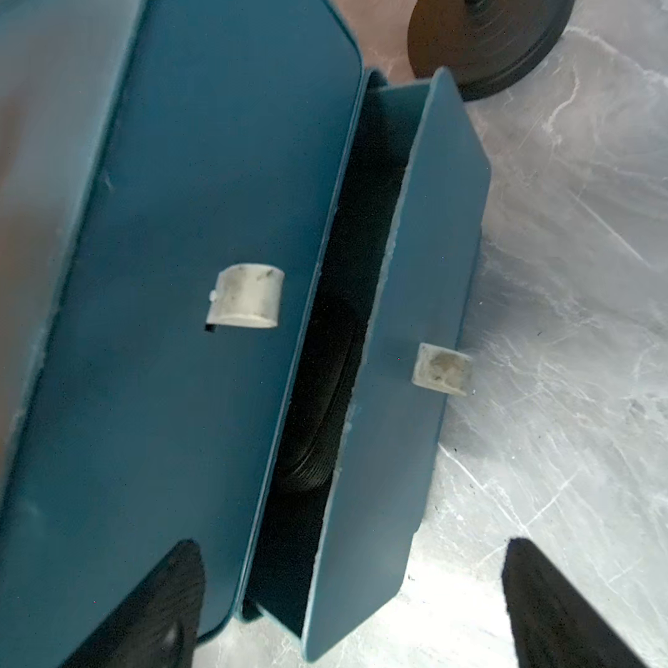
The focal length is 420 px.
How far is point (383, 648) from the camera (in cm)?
26.1
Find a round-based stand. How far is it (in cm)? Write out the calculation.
Pixel: (495, 4)
Edges: (408, 28), (563, 28)
Size in the image = 563 - 408 = 155 px
Actual size ≈ 11.0 cm
Depth = focal length · actual size / size in the image = 420 · 11.0 / 155 = 29.8 cm
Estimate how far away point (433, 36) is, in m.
0.306
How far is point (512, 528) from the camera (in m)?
0.235
